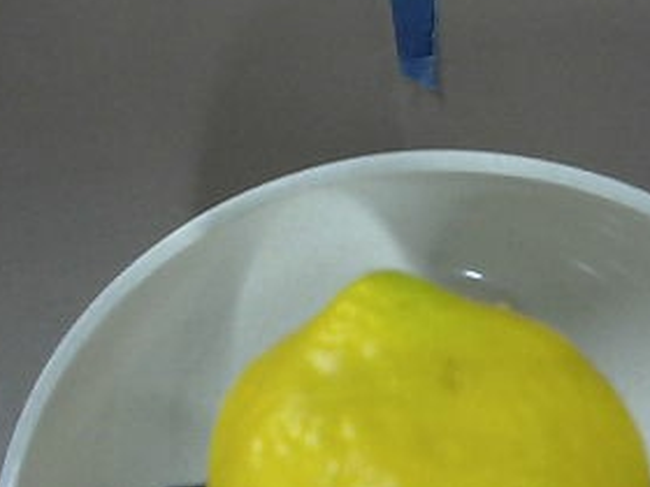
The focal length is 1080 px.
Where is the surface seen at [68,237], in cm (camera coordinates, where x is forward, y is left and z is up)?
(25.0, 5.9, 0.1)

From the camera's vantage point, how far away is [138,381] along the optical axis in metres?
0.21

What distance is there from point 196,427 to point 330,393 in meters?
0.10

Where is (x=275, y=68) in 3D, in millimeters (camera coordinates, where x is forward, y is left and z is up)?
(236, 11, 39)

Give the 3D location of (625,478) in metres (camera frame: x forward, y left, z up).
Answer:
(0.147, -0.040, -0.031)

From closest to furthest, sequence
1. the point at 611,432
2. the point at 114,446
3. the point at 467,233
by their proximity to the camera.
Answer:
the point at 611,432 < the point at 114,446 < the point at 467,233

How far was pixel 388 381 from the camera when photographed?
14.7 centimetres

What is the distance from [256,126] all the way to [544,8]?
68mm

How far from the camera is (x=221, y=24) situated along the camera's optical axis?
23.4cm

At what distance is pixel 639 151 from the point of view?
23.3 centimetres

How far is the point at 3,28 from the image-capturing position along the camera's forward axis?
0.24 m

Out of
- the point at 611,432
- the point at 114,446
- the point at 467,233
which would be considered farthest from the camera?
the point at 467,233

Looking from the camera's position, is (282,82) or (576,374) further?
(282,82)

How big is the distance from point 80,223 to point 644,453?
0.465 ft

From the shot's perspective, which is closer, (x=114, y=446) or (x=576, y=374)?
(x=576, y=374)

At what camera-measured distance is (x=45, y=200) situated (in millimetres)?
248

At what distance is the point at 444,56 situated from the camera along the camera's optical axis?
0.760 feet

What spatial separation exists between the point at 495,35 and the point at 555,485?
0.383 feet

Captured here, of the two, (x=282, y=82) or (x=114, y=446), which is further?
(x=282, y=82)

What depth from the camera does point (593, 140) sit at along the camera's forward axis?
0.23 meters

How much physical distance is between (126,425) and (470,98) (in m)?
0.10

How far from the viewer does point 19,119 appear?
0.24m

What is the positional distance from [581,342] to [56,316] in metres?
0.12
